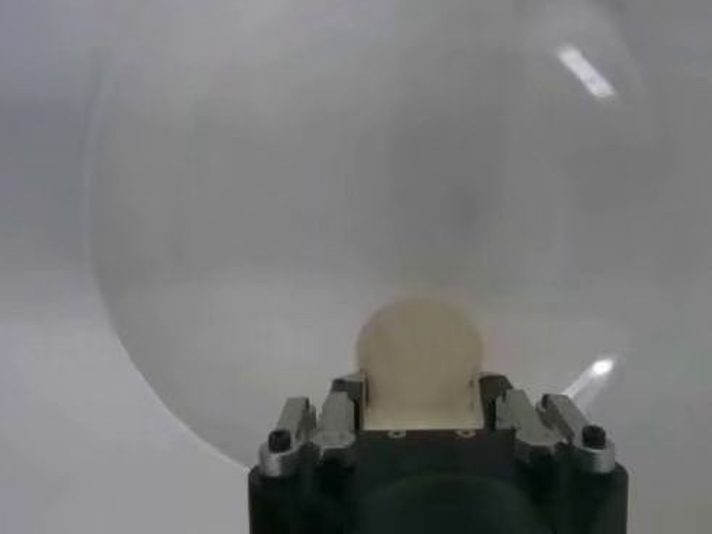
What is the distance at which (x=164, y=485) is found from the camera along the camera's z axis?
285 millimetres

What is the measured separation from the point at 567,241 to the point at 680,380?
0.418 ft

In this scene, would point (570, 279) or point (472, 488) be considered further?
point (570, 279)

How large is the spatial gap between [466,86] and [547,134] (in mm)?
57

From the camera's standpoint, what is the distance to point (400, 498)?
0.130 metres

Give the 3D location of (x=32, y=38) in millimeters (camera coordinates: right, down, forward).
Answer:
(-164, -116, 261)

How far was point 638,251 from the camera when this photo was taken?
291 mm

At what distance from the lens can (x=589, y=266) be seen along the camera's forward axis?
290 mm

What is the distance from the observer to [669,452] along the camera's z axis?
306mm

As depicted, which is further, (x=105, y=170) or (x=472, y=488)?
(x=105, y=170)

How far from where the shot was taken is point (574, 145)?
0.281m

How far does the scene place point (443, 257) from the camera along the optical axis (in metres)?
0.283

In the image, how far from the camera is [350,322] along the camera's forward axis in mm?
282

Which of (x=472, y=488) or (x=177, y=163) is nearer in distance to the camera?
(x=472, y=488)

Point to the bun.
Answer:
(419, 363)

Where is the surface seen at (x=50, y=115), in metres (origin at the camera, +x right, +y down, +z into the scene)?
(-0.158, -0.079, 0.264)

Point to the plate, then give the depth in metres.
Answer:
(293, 218), 0.275 metres

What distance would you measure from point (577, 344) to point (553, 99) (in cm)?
15.2
